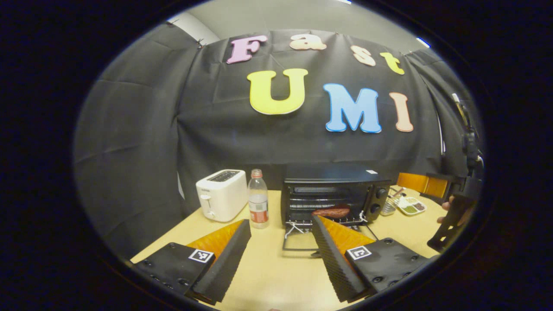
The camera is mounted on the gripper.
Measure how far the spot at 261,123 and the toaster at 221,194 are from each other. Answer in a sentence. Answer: The vector from the spot at 261,123 to the toaster at 221,194 has a length of 0.480 meters.
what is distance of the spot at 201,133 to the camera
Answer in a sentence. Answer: From where the picture was taken, the spot at 201,133 is about 0.776 meters away.
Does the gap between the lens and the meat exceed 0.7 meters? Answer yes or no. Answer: no
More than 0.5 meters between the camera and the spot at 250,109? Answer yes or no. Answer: yes
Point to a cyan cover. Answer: I'd need a view that shows the cyan cover, and this one doesn't.
